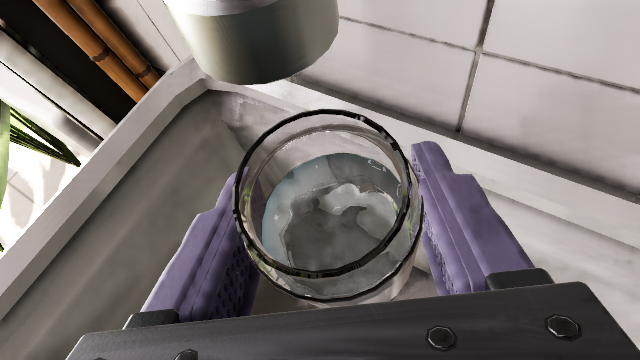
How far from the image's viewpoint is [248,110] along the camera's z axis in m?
0.326

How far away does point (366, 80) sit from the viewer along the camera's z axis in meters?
0.248

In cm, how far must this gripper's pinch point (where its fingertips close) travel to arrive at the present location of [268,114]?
18.1

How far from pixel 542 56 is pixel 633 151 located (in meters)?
0.071

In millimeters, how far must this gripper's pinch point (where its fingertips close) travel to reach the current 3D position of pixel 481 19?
101

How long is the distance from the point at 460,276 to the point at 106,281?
1.034ft

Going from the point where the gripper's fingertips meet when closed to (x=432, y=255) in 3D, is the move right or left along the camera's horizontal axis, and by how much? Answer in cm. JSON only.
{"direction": "right", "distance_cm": 3.0}

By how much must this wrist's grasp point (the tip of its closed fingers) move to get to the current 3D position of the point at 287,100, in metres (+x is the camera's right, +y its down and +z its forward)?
(-0.032, -0.064, 0.128)

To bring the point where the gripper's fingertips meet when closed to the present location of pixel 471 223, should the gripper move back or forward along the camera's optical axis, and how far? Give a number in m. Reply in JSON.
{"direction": "back", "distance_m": 0.061}

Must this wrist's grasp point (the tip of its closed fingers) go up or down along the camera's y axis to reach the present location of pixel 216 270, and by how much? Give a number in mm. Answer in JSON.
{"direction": "down", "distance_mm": 22}

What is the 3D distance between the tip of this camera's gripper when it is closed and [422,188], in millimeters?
47

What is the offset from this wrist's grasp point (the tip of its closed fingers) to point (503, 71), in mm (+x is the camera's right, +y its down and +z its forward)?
(86, -57, 29)

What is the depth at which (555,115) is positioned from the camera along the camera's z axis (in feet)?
0.615

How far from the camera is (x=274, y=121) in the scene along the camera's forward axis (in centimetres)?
31.5

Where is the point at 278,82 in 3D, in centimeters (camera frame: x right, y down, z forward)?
(-3.2, -7.6, 28.4)

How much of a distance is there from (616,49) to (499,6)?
48 mm

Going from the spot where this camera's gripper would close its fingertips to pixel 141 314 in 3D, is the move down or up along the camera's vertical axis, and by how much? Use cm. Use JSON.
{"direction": "down", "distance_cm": 3.0}

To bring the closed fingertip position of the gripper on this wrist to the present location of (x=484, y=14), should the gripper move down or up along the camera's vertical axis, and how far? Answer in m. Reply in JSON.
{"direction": "up", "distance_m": 0.076}

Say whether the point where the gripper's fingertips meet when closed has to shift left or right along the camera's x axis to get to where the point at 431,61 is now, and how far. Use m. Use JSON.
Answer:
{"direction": "right", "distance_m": 0.056}

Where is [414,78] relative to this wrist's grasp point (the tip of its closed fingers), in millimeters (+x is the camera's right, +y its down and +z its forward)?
(51, -64, 68)
